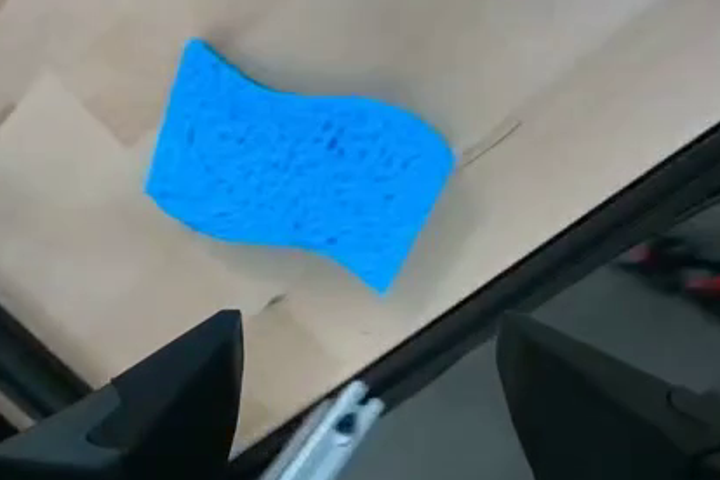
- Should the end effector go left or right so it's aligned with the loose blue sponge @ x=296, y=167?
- left
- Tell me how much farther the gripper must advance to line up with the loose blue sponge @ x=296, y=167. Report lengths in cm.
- 11.8 cm forward.
